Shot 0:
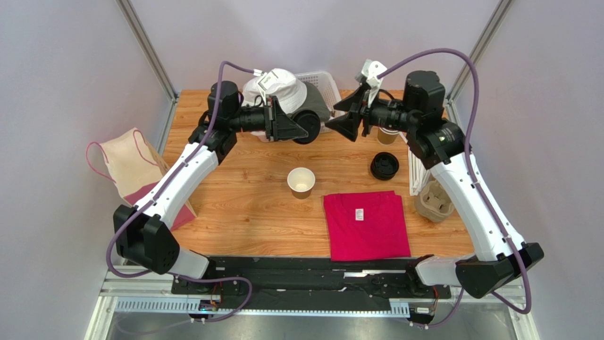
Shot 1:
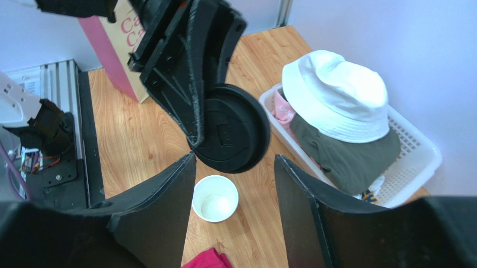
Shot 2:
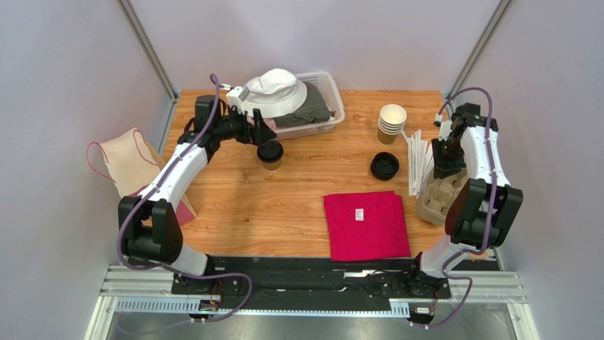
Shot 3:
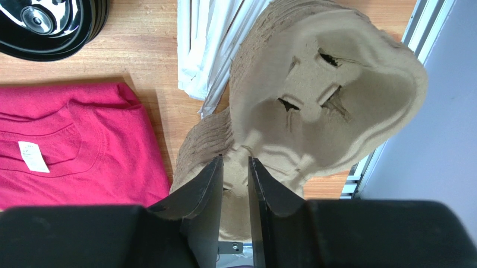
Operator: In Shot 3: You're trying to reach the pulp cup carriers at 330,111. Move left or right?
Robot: I'd say right.
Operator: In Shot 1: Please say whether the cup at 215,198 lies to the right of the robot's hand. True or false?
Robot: false
